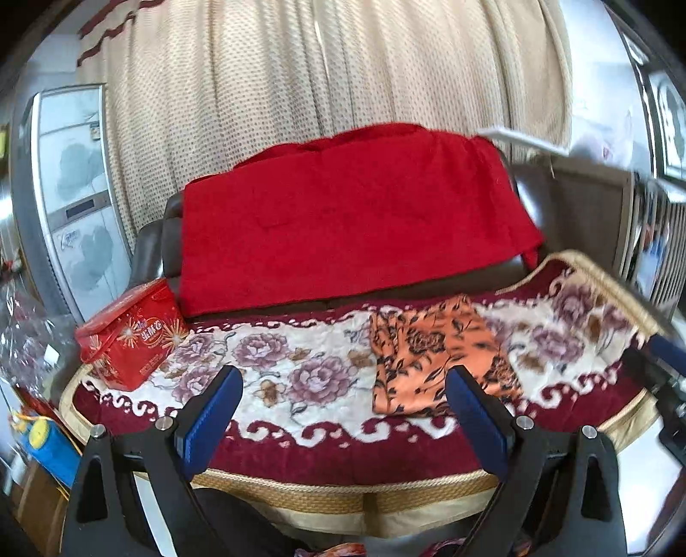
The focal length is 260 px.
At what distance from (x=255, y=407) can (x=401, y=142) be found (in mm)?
780

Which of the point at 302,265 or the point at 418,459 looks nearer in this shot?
the point at 418,459

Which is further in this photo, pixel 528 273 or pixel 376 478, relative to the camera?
pixel 528 273

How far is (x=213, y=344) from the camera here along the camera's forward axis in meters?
0.58

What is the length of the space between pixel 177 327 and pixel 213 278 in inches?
7.75

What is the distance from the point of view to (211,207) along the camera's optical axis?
0.77 meters

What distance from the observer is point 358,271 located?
2.253ft

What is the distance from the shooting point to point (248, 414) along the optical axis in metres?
0.38

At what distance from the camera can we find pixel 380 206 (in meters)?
0.69

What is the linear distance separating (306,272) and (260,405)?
0.40m

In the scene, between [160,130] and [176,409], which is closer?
[176,409]

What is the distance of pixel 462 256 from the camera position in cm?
63.5

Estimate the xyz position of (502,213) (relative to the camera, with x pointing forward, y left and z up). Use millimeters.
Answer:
(610, -447, 221)

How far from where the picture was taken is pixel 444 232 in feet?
2.14

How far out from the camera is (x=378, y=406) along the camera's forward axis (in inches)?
12.93

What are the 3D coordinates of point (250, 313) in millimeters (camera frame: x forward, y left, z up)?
(723, 271, -64)

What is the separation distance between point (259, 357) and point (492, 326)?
49.0 centimetres

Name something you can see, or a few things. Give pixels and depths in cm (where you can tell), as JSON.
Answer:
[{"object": "tall white appliance", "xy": [73, 193]}, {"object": "flowered sofa cover", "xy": [275, 369], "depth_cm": 48.5}, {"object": "red blanket", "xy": [343, 223], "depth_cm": 70.6}, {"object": "red box", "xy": [129, 334], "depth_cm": 44.9}]
